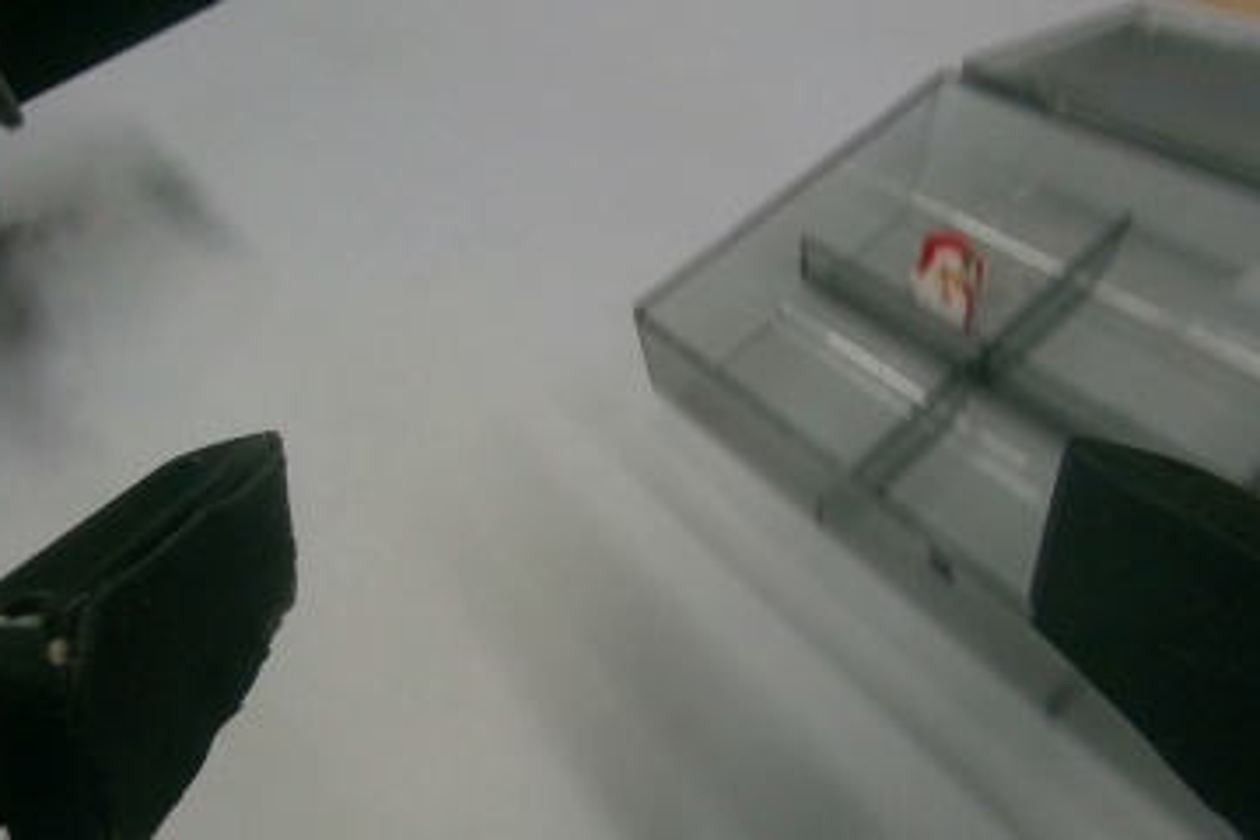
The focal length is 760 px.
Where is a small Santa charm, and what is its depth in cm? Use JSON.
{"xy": [946, 274], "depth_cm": 21.2}
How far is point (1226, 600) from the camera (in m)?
0.065
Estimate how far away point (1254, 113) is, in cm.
24.7
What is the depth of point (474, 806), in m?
0.177
